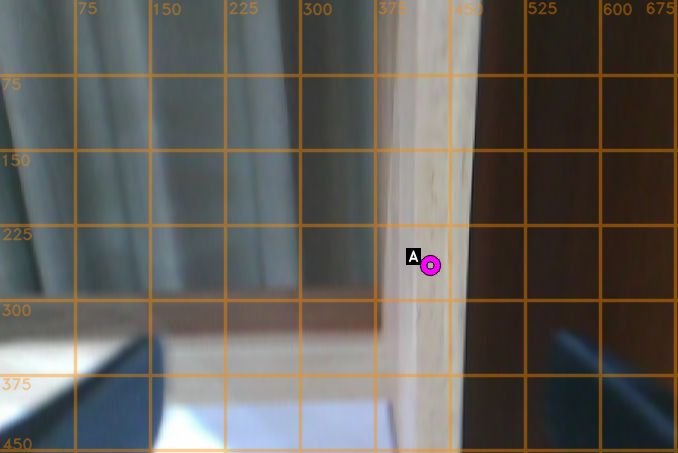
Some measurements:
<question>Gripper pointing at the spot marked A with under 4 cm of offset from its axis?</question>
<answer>yes</answer>
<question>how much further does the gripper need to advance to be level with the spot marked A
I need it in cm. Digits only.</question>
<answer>4</answer>
